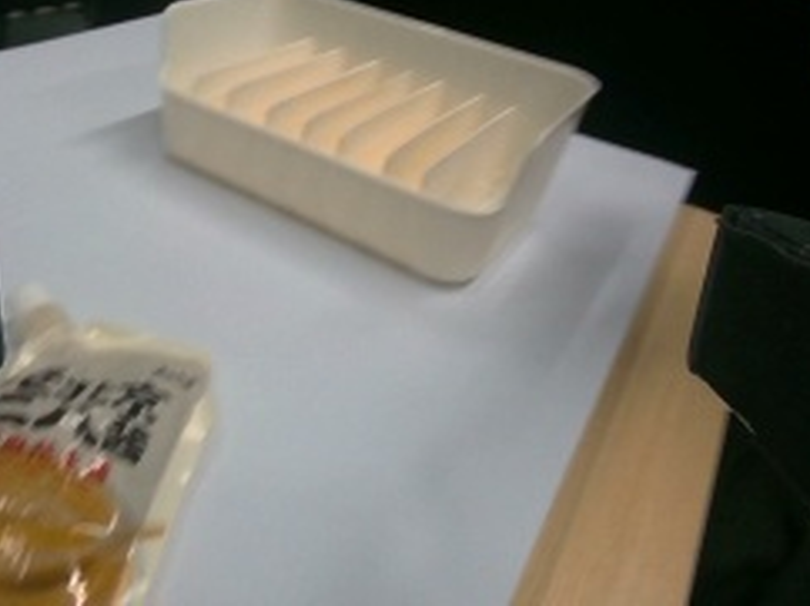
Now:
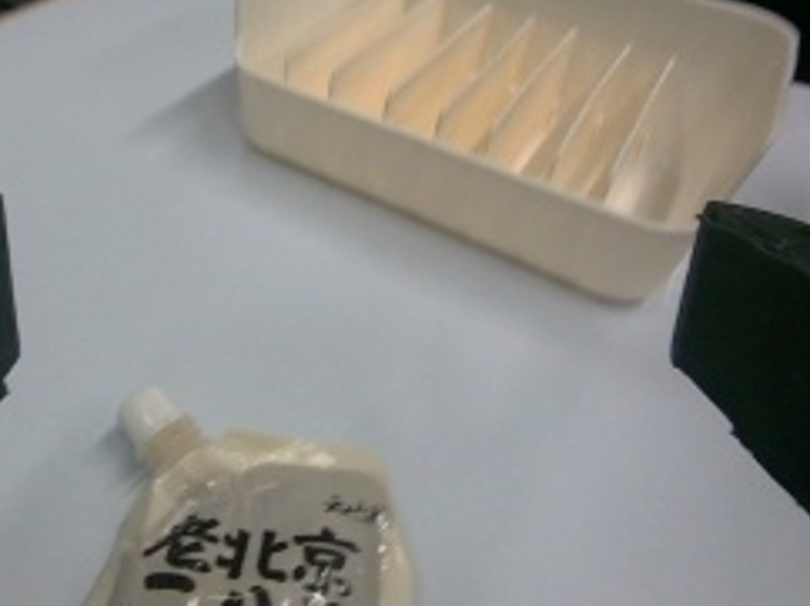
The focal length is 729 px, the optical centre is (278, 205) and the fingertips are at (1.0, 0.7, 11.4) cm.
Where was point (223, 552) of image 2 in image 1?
[63, 389]
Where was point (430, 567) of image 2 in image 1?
[233, 430]
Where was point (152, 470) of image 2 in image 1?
[23, 337]
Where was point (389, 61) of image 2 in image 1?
[280, 87]
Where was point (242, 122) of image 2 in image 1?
[163, 137]
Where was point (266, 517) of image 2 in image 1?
[103, 372]
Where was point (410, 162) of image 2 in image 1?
[283, 162]
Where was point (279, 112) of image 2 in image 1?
[189, 124]
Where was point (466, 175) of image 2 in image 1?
[324, 172]
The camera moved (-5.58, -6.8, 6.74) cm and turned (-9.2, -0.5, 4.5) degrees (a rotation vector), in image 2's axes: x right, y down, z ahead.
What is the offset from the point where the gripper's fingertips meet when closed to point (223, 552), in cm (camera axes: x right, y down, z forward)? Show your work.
Same point in image 1: (63, 389)
Lens distortion: small
Without the rotation = (63, 389) rotated by (9.2, 0.5, -4.5) degrees = (86, 284)
Disparity in y = 284 - 552 = -268 px
Pixels from centre = 284 - 205 = 79 px
Depth = (focal length * move down - pixels from centre * move ahead) / disparity = (729 * (-6.8) - 79 * 6.74) / (-268) = (-4957.2 - 532.46) / (-268) = -5489.66 / (-268) = 20.5 cm
Right of the camera = (x - centre x) * depth / focal length = (223 - 278) * 20.5 / 729 = -1.5 cm
Down from the camera = (y - centre y) * depth / focal length = (552 - 205) * 20.5 / 729 = 9.8 cm
Offset = (right, down, depth) - fingertips = (-1.5, 9.8, 20.5) - (1.0, 0.7, 11.4) = (-2.5, 9.1, 9.1) cm
Between the fingers? no
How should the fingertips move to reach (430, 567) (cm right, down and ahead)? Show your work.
Same point in image 1: (233, 430)
Lens distortion: small
Without the rotation = (233, 430) rotated by (9.2, 0.5, -4.5) degrees = (254, 309)
Disparity in y = 309 - 567 = -258 px
Pixels from centre = 309 - 205 = 104 px
Depth = (focal length * move down - pixels from centre * move ahead) / disparity = (729 * (-6.8) - 104 * 6.74) / (-258) = (-4957.2 - 700.96) / (-258) = -5658.16 / (-258) = 21.9 cm
Right of the camera = (x - centre x) * depth / focal length = (430 - 278) * 21.9 / 729 = 4.6 cm
Down from the camera = (y - centre y) * depth / focal length = (567 - 205) * 21.9 / 729 = 10.9 cm
Offset = (right, down, depth) - fingertips = (4.6, 10.9, 21.9) - (1.0, 0.7, 11.4) = (3.6, 10.2, 10.5) cm
Between the fingers? no
